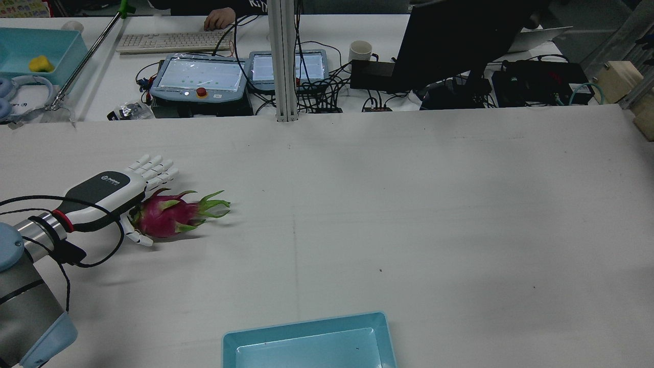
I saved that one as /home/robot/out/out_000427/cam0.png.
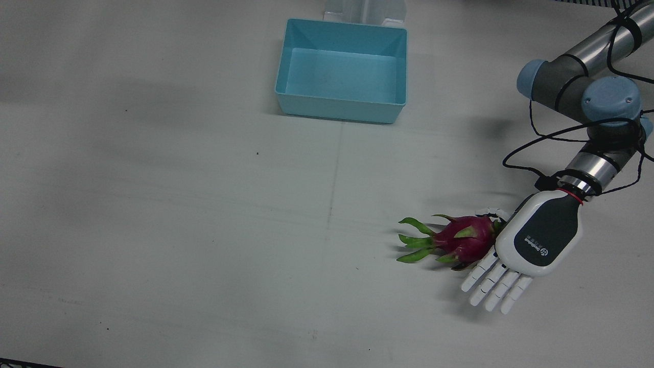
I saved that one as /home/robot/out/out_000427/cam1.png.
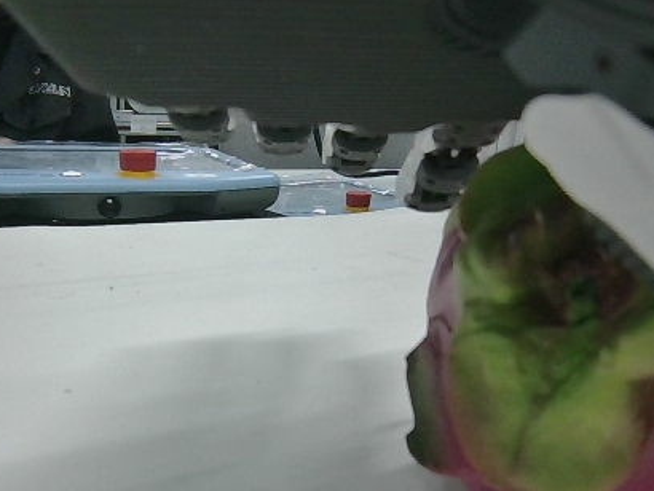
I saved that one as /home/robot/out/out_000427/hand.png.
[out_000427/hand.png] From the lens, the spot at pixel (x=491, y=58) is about 3.7 in away.
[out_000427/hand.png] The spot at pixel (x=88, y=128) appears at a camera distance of 50.9 in.
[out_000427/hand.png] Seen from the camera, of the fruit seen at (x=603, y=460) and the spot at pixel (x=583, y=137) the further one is the fruit seen at (x=603, y=460).
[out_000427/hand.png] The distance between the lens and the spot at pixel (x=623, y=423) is 4.7 in.
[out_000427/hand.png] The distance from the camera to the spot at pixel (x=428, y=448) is 6.2 in.
